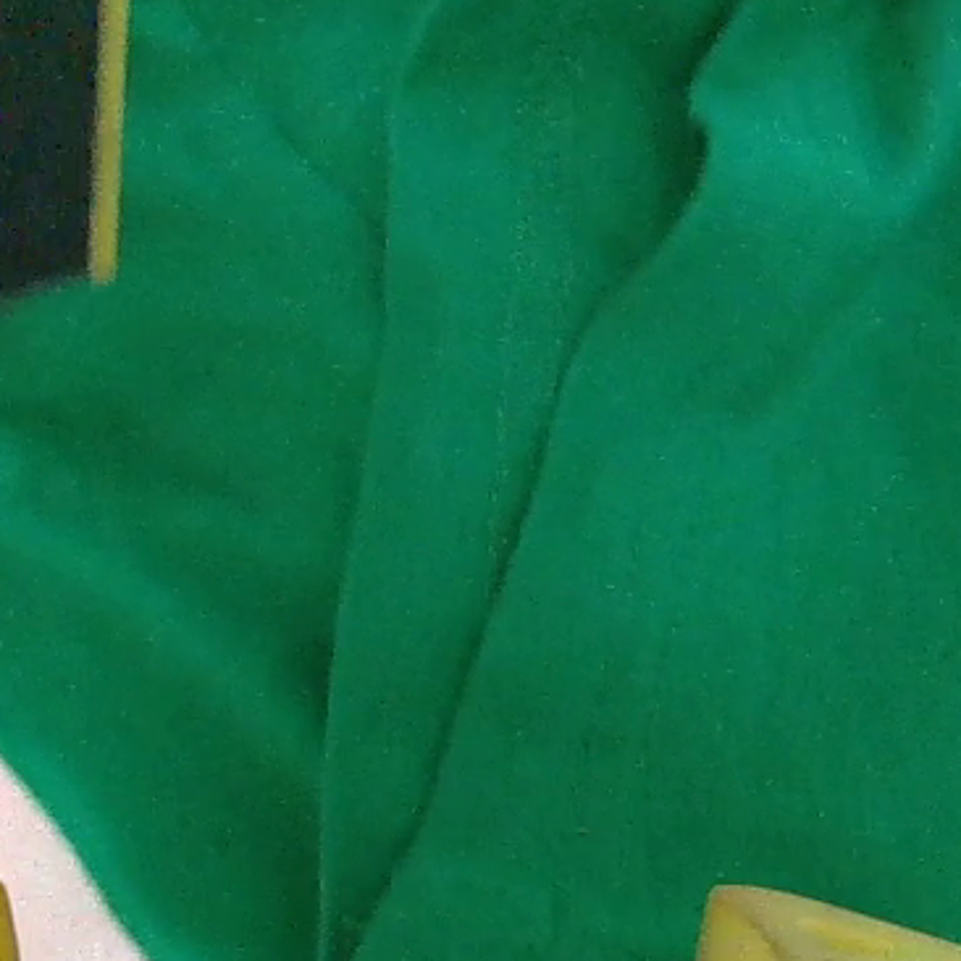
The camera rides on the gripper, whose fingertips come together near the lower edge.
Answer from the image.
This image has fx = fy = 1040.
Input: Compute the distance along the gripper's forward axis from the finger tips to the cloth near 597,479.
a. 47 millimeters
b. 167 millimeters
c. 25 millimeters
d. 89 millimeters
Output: a
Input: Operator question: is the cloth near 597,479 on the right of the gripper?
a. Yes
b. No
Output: a
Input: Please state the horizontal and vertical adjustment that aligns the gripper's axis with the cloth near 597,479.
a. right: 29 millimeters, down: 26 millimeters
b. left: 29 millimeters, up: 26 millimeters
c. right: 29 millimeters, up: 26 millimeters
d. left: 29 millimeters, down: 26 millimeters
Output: c
